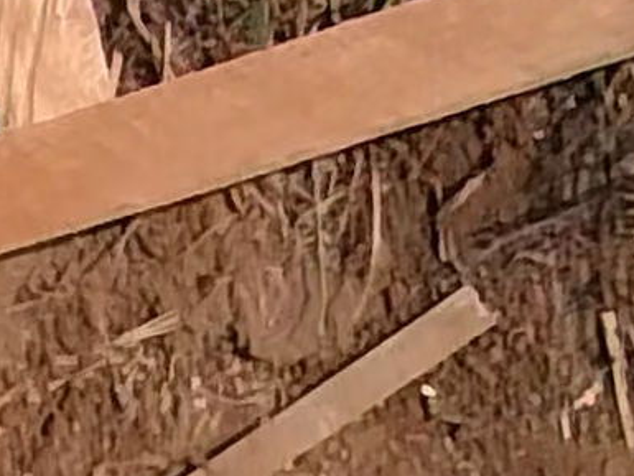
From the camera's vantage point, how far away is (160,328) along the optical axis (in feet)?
1.924

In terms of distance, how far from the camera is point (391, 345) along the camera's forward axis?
0.577 metres

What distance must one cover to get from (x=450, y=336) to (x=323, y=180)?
0.087 meters

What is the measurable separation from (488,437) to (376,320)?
0.069m

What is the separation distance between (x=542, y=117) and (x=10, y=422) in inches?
10.95

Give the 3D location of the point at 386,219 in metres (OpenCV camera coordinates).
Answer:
(0.030, -0.008, 0.577)

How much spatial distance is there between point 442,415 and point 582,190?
0.377ft

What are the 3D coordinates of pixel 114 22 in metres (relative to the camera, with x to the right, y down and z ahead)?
(-0.093, -0.100, 0.581)

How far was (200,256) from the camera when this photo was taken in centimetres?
57.9

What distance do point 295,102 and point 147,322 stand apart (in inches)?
5.48

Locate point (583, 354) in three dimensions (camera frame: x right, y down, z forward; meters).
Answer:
(0.115, 0.050, 0.582)

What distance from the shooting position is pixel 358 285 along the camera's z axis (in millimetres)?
576

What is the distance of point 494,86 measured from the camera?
0.510m

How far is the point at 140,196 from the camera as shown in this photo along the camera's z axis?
0.521 metres

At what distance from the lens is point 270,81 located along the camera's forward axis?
515 mm

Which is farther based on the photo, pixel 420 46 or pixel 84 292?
pixel 84 292

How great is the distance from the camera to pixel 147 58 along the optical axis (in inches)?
22.95

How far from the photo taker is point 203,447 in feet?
1.919

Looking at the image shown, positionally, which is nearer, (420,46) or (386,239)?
(420,46)

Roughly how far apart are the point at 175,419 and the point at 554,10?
0.804 feet

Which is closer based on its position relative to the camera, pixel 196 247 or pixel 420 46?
pixel 420 46
